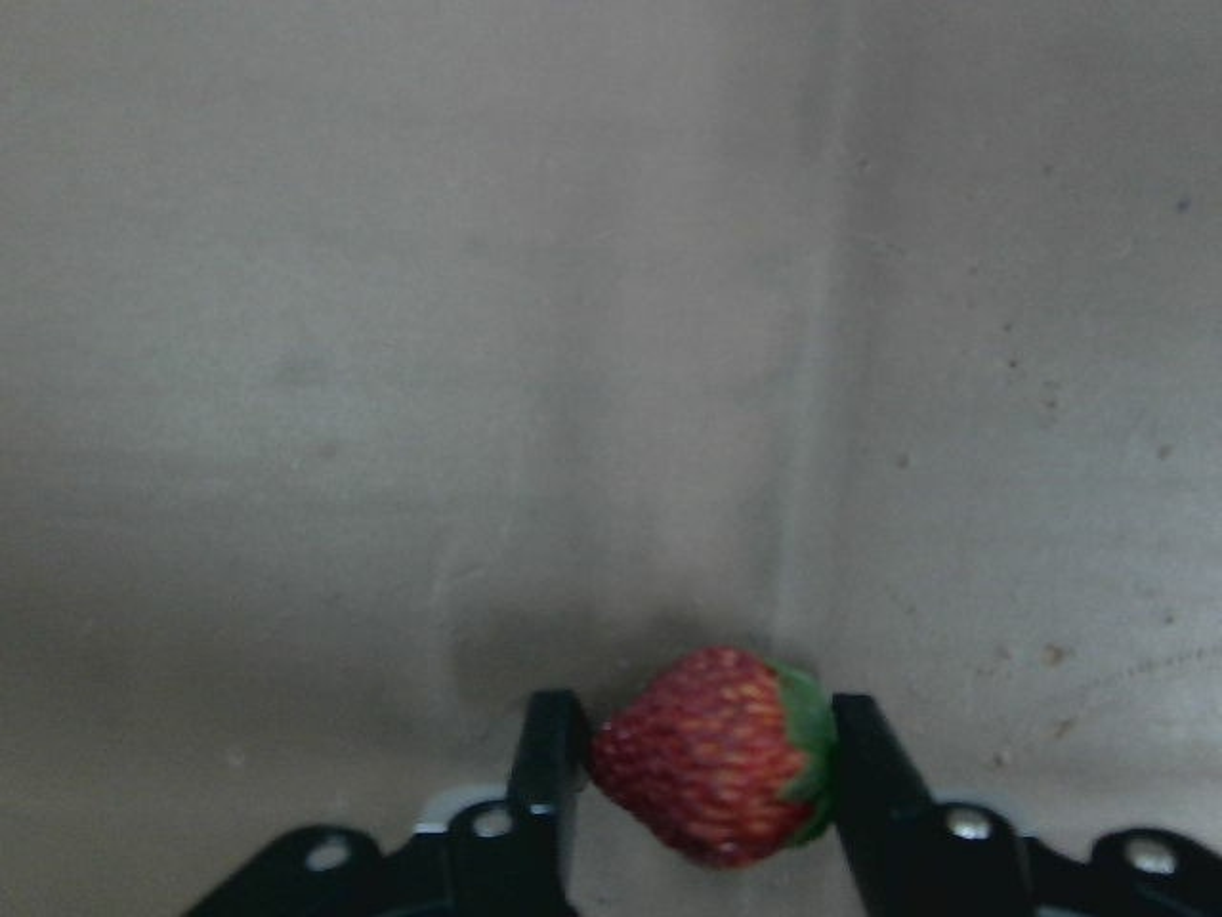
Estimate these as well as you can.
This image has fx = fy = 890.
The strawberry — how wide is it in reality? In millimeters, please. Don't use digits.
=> Thirty-four millimetres
